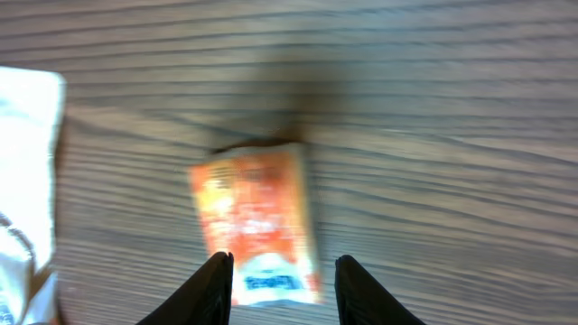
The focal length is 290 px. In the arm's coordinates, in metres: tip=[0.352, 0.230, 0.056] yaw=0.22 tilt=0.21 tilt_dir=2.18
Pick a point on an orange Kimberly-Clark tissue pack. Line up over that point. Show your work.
Orange Kimberly-Clark tissue pack: pixel (247, 183)
Where the gripper would land: (292, 223)
Offset right in the image: about -0.020 m
Offset up in the image: about 0.018 m
Image right, in the arm's axes = (cos(yaw), sin(yaw)) = (cos(0.22), sin(0.22)) = (0.976, 0.218)
Image up, in the arm's axes = (-sin(yaw), cos(yaw)) = (-0.218, 0.976)
Move = offset right * image right + offset up * image up = -0.020 * (0.976, 0.218) + 0.018 * (-0.218, 0.976) = (-0.023, 0.013) m
Goal = tip + move = (0.352, 0.230) + (-0.023, 0.013) = (0.329, 0.243) m
Length of the move = sqrt((-0.023)^2 + 0.013^2) = 0.026 m
Already lined up (within 0.02 m)? 0.026 >= 0.02, so no
